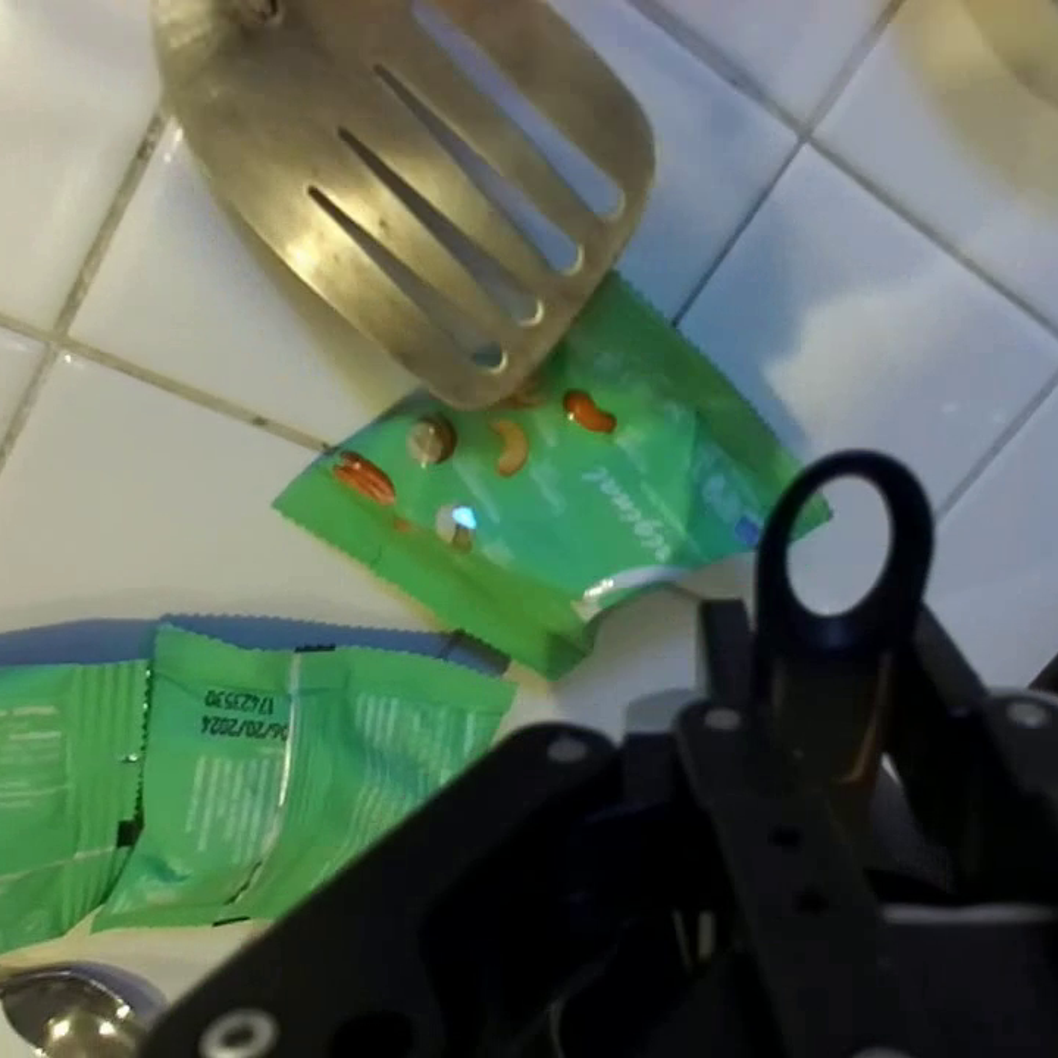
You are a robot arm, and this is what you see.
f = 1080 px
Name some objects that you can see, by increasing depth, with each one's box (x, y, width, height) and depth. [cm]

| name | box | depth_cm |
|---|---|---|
| metal slotted spatula | [154, 0, 501, 407] | 18.9 |
| green snack packet | [273, 276, 526, 403] | 23.9 |
| green snack packet | [94, 626, 420, 304] | 25.3 |

